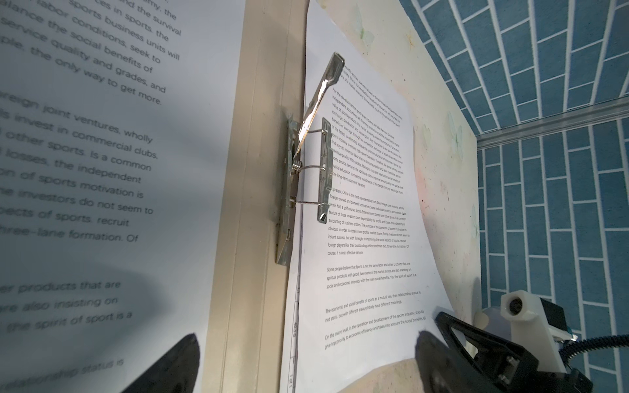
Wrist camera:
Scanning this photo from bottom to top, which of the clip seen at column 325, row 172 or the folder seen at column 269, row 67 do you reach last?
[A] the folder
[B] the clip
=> A
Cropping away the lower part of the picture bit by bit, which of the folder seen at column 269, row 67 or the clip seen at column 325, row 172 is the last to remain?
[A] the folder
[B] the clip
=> A
